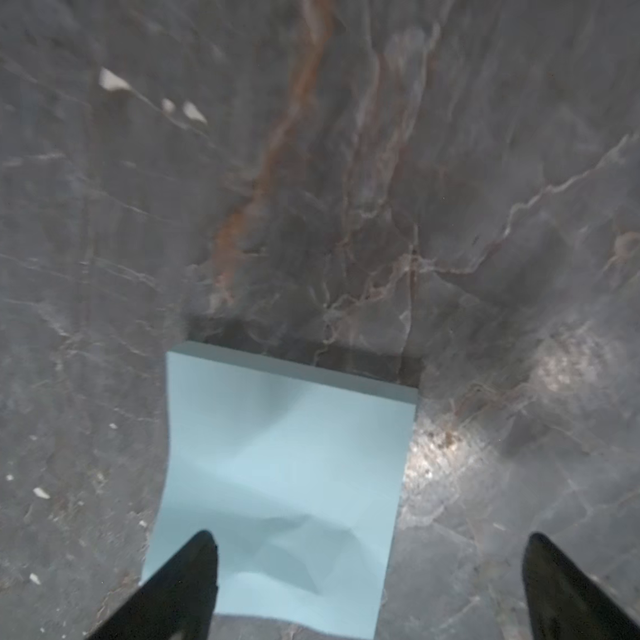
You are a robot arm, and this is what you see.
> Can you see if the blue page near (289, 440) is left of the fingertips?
Yes
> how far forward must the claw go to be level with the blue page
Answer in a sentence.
Projected onto the approach axis, the distance from the fingertips to the blue page comes to 3.5cm.
